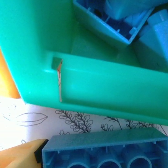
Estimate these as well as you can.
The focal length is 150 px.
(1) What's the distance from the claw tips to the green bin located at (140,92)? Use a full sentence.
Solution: From the fingertips, the distance to the green bin located at (140,92) comes to 0.052 m.
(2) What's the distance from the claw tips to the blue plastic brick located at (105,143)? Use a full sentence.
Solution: From the fingertips, the distance to the blue plastic brick located at (105,143) comes to 0.021 m.
